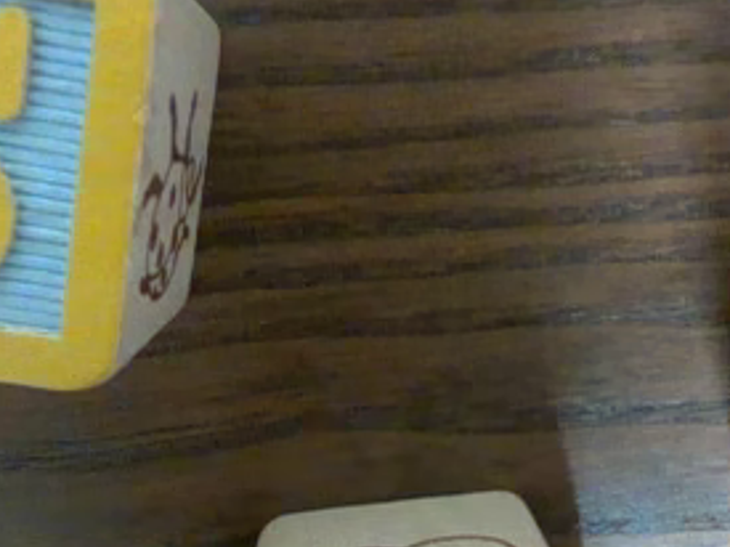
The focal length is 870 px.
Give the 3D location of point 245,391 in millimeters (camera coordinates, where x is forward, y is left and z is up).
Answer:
(91, 13, -13)

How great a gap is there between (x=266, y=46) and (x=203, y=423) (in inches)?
1.54

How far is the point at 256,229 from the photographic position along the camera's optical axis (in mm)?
89

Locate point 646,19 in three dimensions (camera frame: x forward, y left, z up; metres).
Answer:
(0.087, -0.028, 0.025)

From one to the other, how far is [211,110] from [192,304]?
0.020 metres

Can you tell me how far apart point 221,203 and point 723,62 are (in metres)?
0.053

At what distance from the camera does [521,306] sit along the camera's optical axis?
91 millimetres

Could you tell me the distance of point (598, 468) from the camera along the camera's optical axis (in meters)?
0.093

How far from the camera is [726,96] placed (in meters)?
0.089

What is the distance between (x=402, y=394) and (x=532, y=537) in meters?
0.020

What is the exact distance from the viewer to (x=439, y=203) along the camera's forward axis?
0.089 m

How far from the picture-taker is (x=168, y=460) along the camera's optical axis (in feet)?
0.301

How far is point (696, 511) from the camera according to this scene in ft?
0.310

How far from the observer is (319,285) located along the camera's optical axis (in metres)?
0.090

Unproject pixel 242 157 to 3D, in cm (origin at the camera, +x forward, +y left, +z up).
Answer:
(8.8, 1.2, 1.1)

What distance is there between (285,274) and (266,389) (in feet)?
0.040

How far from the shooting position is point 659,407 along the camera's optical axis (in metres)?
0.093
